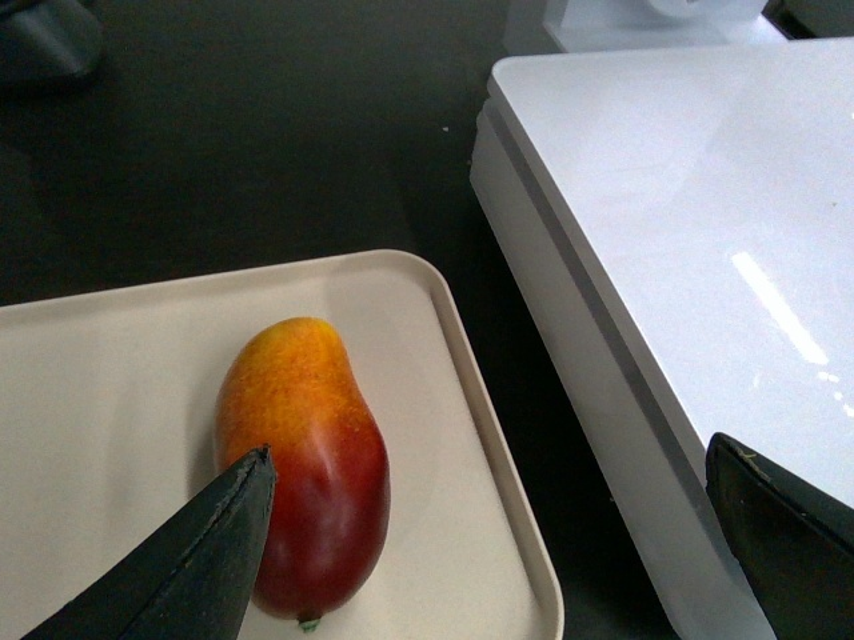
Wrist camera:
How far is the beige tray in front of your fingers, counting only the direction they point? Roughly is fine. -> 5 inches.
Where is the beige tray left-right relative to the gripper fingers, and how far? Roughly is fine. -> Left by 6 inches.
